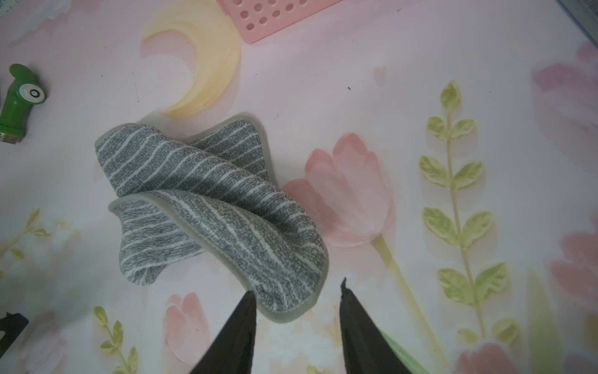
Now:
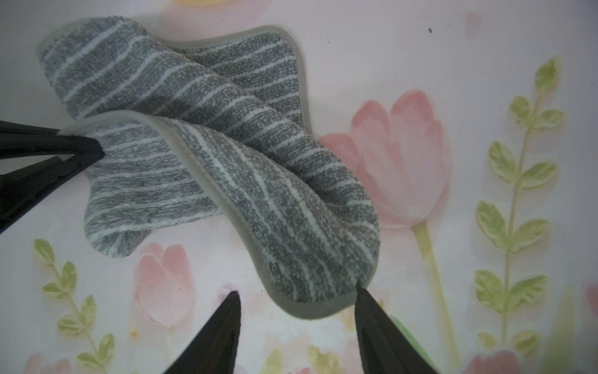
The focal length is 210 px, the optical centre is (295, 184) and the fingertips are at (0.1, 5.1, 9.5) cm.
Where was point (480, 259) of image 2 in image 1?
[438, 258]
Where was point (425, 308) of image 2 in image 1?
[401, 313]
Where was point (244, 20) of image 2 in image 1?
[220, 115]
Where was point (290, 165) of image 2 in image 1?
[258, 207]
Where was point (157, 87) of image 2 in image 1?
[165, 162]
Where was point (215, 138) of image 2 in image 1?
[199, 207]
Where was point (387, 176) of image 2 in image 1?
[341, 204]
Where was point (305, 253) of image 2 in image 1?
[275, 274]
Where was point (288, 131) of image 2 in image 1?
[253, 182]
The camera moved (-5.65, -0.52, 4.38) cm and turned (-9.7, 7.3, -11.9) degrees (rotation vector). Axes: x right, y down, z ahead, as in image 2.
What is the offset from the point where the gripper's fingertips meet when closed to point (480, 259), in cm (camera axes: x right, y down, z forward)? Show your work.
Same point in image 1: (438, 258)
Lens distortion: small
With the camera's turn undone = (438, 258) rotated by (9.7, -7.3, 11.9) degrees = (384, 238)
Parallax in x = 384 - 480 = -96 px
Pixels from centre = 384 - 295 = 89 px
Depth = (focal length × move right - pixels from centre × move ahead) / parallax = (210 × (-5.65) - 89 × 4.38) / (-96) = (-1186.5 - 389.82) / (-96) = -1576.32 / (-96) = 16.4 cm
Right of the camera ≈ 14.5 cm
Down from the camera ≈ 5.5 cm
Offset = (right, down, depth) - fingertips = (14.5, 5.5, 16.4) - (0.1, 5.1, 9.5) = (14.4, 0.4, 6.9) cm
Between the fingers? no
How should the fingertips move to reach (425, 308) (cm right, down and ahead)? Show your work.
Same point in image 1: (401, 313)
Lens distortion: small
With the camera's turn undone = (401, 313) rotated by (9.7, -7.3, 11.9) degrees = (341, 278)
Parallax in x = 341 - 425 = -84 px
Pixels from centre = 341 - 295 = 46 px
Depth = (focal length × move right - pixels from centre × move ahead) / parallax = (210 × (-5.65) - 46 × 4.38) / (-84) = (-1186.5 - 201.48) / (-84) = -1387.98 / (-84) = 16.5 cm
Right of the camera ≈ 10.2 cm
Down from the camera ≈ 9.1 cm
Offset = (right, down, depth) - fingertips = (10.2, 9.1, 16.5) - (0.1, 5.1, 9.5) = (10.1, 4.0, 7.0) cm
Between the fingers? no
